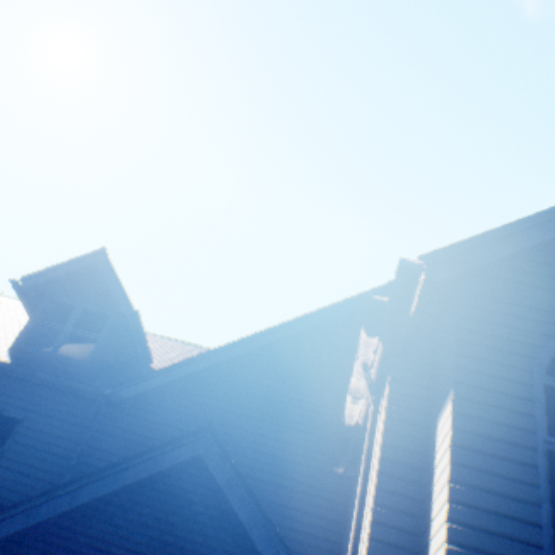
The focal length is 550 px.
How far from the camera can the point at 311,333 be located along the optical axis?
13.4m

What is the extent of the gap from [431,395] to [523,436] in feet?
5.13

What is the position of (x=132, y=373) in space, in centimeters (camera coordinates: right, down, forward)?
(-360, 228, 1391)

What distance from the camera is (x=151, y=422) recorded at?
1206 cm

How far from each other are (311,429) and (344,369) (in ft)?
5.21

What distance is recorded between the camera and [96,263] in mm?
14335

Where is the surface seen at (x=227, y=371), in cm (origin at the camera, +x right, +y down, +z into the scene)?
(-114, 205, 1280)

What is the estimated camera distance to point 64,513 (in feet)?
26.8

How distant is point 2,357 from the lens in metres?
12.7

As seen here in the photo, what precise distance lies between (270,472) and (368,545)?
565 cm

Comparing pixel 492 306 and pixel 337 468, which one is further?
pixel 337 468

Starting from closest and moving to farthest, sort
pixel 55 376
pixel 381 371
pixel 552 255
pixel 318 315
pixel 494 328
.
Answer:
pixel 494 328
pixel 552 255
pixel 381 371
pixel 55 376
pixel 318 315

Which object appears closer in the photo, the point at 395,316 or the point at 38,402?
the point at 395,316

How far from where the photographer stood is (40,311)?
13939 millimetres

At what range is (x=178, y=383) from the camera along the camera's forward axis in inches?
496

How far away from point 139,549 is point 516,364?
5.83 metres

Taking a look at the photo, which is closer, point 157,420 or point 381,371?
point 381,371

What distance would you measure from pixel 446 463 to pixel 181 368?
308 inches

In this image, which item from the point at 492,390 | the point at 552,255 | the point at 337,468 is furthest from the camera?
the point at 337,468

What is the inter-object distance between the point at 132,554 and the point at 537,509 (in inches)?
222

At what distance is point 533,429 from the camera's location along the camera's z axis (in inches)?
220

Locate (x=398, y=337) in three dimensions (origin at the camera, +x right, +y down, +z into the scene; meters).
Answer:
(1.51, 0.71, 7.04)

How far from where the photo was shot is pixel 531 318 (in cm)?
637
